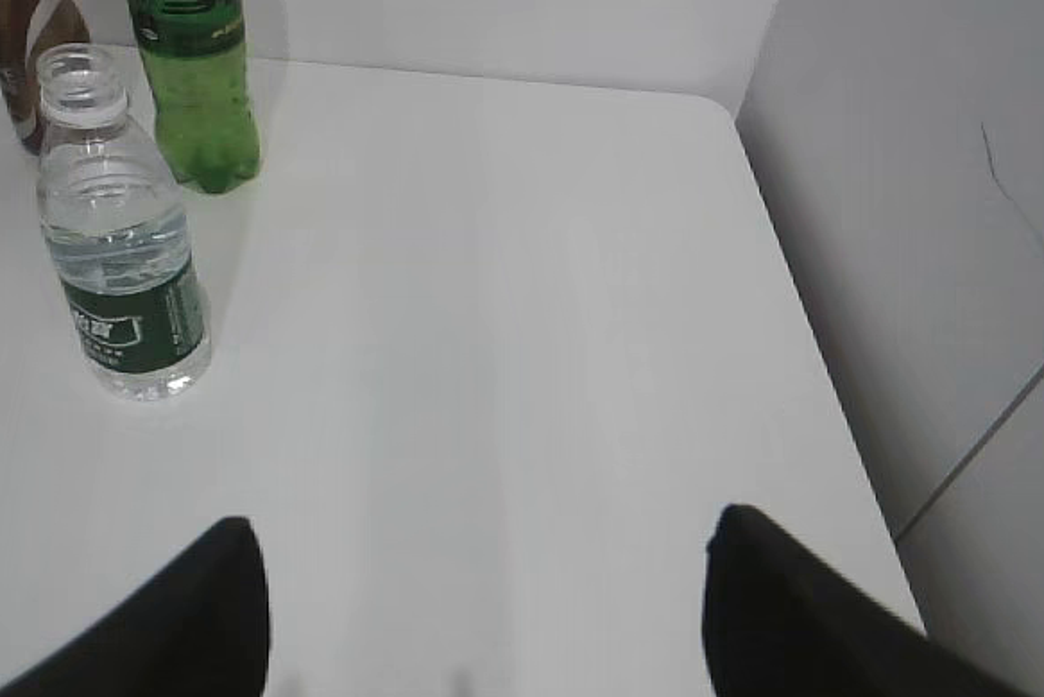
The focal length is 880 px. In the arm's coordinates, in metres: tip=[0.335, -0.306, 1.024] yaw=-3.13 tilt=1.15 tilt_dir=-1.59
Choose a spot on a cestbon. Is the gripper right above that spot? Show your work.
Cestbon: at (117, 233)
Going straight down, the gripper lands: below the image
Error right in the image ~ -0.139 m
Error up in the image ~ 0.230 m
Image right, in the arm's axes = (cos(yaw), sin(yaw)) = (cos(-3.13), sin(-3.13)) = (-1.000, -0.012)
Image up, in the arm's axes = (-sin(yaw), cos(yaw)) = (0.012, -1.000)
Move = error right * image right + error up * image up = -0.139 * (-1.000, -0.012) + 0.230 * (0.012, -1.000) = (0.142, -0.228) m
Goal = tip + move = (0.335, -0.306) + (0.142, -0.228) = (0.477, -0.534) m
Distance to move = sqrt(0.142**2 + (-0.228)**2) = 0.269 m
Lined up (within 0.02 m)? 0.269 >= 0.02, so no
